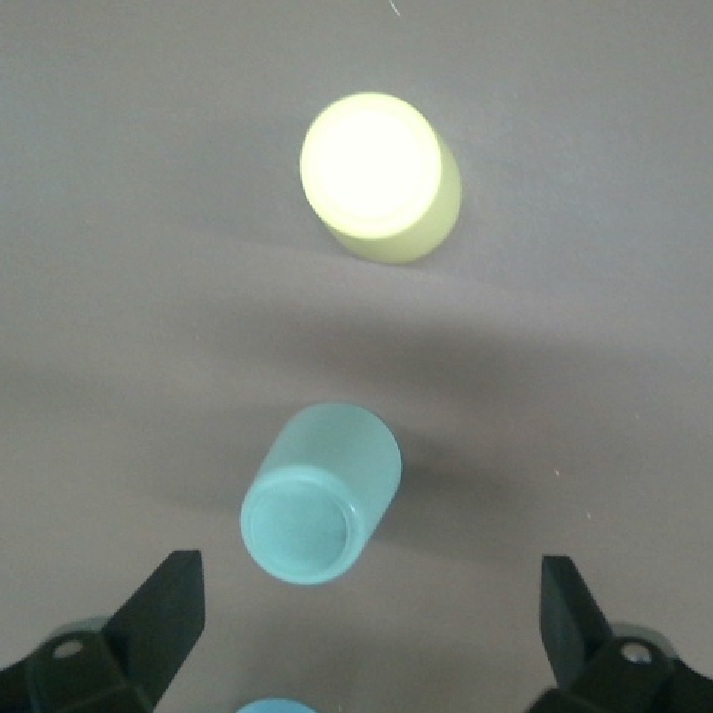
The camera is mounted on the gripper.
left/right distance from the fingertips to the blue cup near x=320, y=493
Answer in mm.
29 millimeters to the left.
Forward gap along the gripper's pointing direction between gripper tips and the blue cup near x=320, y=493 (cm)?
About 8.4 centimeters.
